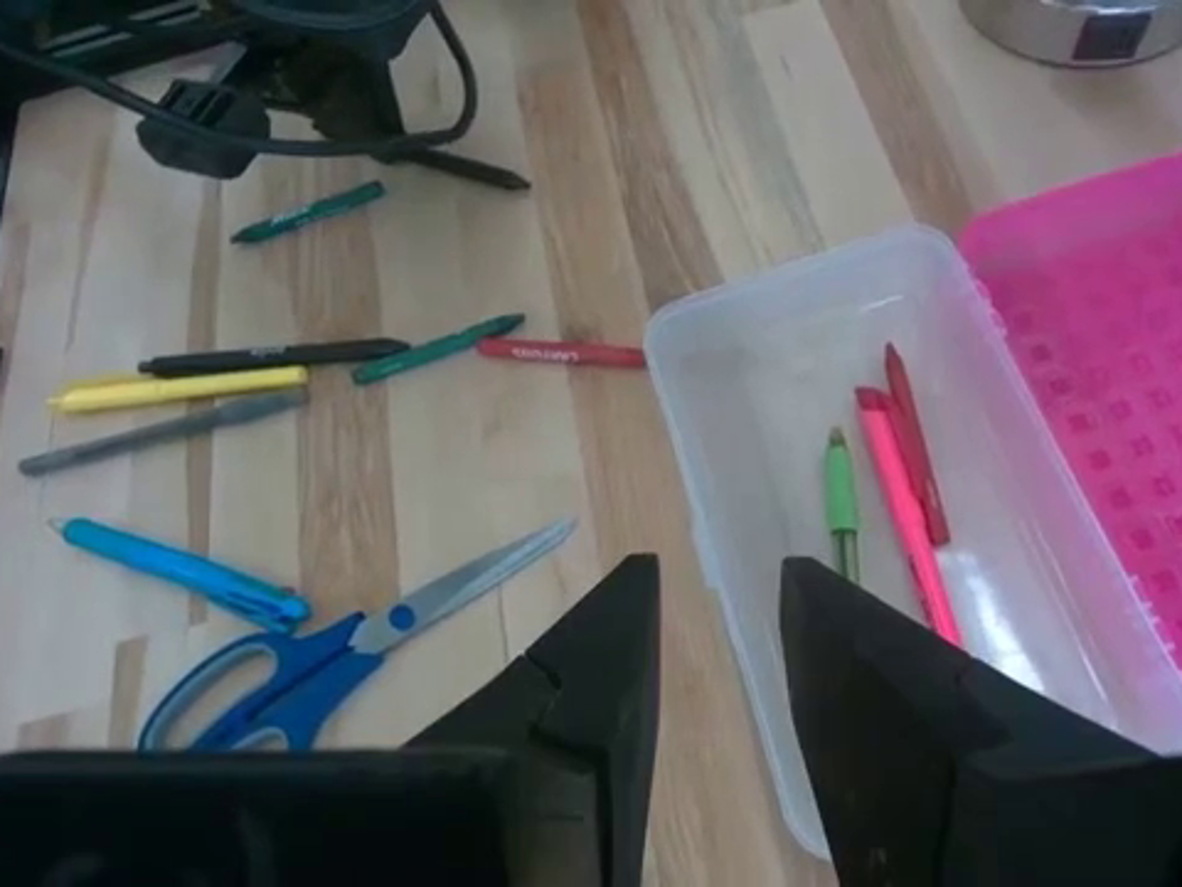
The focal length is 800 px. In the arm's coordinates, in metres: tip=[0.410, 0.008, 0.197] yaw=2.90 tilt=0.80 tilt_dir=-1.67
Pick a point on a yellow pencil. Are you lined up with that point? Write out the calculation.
Yellow pencil: at (136, 392)
Where the gripper would land if lowered straight down: (757, 732)
Offset right in the picture ≈ -0.297 m
Offset up in the picture ≈ 0.161 m
Picture right, in the arm's axes = (cos(yaw), sin(yaw)) = (cos(2.90), sin(2.90)) = (-0.971, 0.239)
Picture up, in the arm's axes = (-sin(yaw), cos(yaw)) = (-0.239, -0.971)
Move = offset right × picture right + offset up × picture up = -0.297 × (-0.971, 0.239) + 0.161 × (-0.239, -0.971) = (0.250, -0.227) m
Target = tip + move = (0.410, 0.008) + (0.250, -0.227) = (0.660, -0.219) m
Length of the move = √(0.250² + (-0.227)²) = 0.338 m
Lined up (within 0.02 m)? 0.338 ≥ 0.02, so no
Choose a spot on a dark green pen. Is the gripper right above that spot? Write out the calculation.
Dark green pen: at (343, 200)
Where the gripper would land if lowered straight down: (757, 732)
Offset right in the picture ≈ -0.206 m
Offset up in the picture ≈ 0.272 m
Picture right, in the arm's axes = (cos(yaw), sin(yaw)) = (cos(2.90), sin(2.90)) = (-0.971, 0.239)
Picture up, in the arm's axes = (-sin(yaw), cos(yaw)) = (-0.239, -0.971)
Move = offset right × picture right + offset up × picture up = -0.206 × (-0.971, 0.239) + 0.272 × (-0.239, -0.971) = (0.135, -0.313) m
Target = tip + move = (0.410, 0.008) + (0.135, -0.313) = (0.545, -0.305) m
Length of the move = √(0.135² + (-0.313)²) = 0.341 m
Lined up (within 0.02 m)? 0.341 ≥ 0.02, so no
